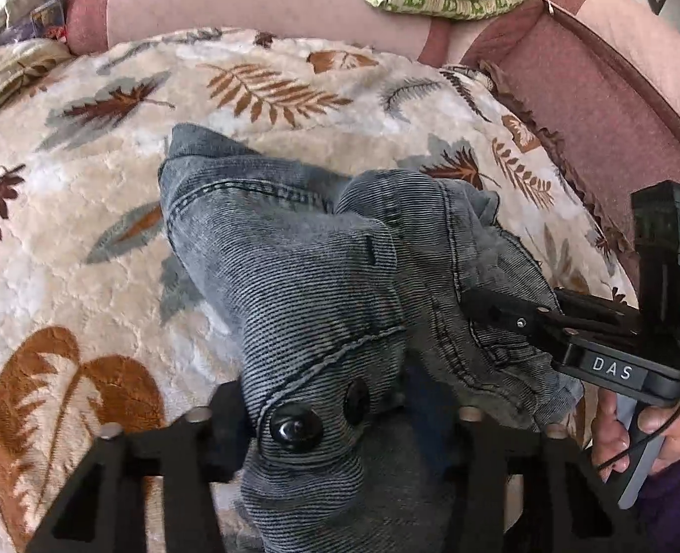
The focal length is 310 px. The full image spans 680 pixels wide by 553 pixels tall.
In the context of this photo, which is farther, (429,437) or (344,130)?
(344,130)

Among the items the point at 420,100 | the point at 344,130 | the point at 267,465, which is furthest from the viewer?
the point at 420,100

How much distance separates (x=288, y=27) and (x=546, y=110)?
59.6 centimetres

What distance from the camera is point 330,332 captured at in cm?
9.6

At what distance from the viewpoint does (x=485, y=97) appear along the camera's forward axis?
53.1 cm

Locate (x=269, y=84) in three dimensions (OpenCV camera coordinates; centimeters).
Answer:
(-7.7, -21.3, 28.5)

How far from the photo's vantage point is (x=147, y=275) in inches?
6.02

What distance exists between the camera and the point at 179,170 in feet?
0.424

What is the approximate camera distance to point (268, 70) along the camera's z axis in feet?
0.992

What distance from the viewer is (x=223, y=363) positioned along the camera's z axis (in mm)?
145

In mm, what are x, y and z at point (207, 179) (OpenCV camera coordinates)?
(-60, -45, 125)

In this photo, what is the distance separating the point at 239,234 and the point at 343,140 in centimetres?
19.7

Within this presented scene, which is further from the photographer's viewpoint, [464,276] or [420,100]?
[420,100]

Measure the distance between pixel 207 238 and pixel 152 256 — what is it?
7.5 centimetres

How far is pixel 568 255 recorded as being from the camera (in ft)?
1.060

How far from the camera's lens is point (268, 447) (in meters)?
0.080

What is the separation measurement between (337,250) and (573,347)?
0.106 m
